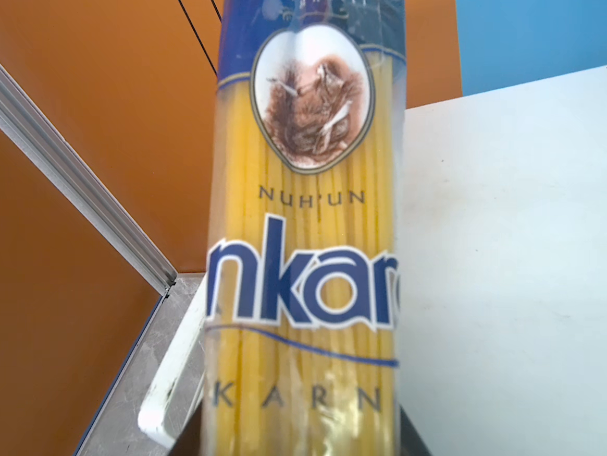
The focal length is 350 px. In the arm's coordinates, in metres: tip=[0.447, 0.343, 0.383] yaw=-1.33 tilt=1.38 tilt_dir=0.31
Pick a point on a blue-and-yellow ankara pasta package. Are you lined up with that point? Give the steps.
Blue-and-yellow ankara pasta package: pixel (301, 434)
Going straight down, the gripper lands at: (308, 404)
Gap right in the image ~ 0.010 m
Gap up in the image ~ -0.018 m
Image right, in the arm's axes = (cos(yaw), sin(yaw)) = (cos(-1.33), sin(-1.33)) = (0.238, -0.971)
Image up, in the arm's axes = (-sin(yaw), cos(yaw)) = (0.971, 0.238)
Move = gap right * image right + gap up * image up = 0.010 * (0.238, -0.971) + (-0.018) * (0.971, 0.238) = (-0.015, -0.014) m
Goal = tip + move = (0.447, 0.343) + (-0.015, -0.014) = (0.432, 0.329) m
Length of the move = sqrt((-0.015)**2 + (-0.014)**2) = 0.021 m
Lined up (within 0.02 m)? 0.021 >= 0.02, so no
